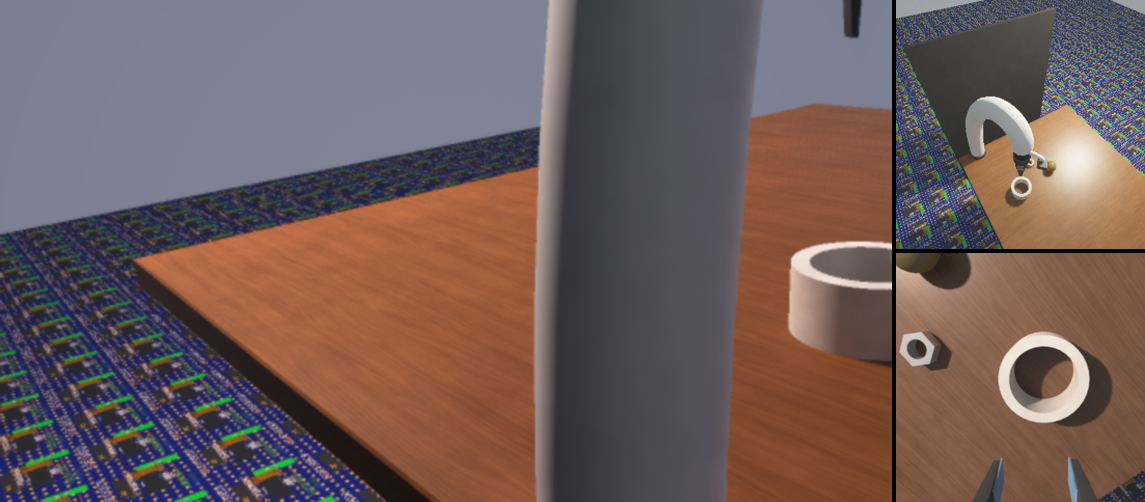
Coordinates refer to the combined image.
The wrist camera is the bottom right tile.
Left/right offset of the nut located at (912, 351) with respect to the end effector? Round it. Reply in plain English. Measured left/right from the fingertips, the nut located at (912, 351) sits 16cm left.
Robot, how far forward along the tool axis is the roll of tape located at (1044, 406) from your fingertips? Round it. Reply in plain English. The roll of tape located at (1044, 406) lies ahead of the gripper tips, along the gripper axis, by 17cm.
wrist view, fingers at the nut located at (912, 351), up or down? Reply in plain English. In the wrist camera frame, the gripper points at the nut located at (912, 351) by going up.
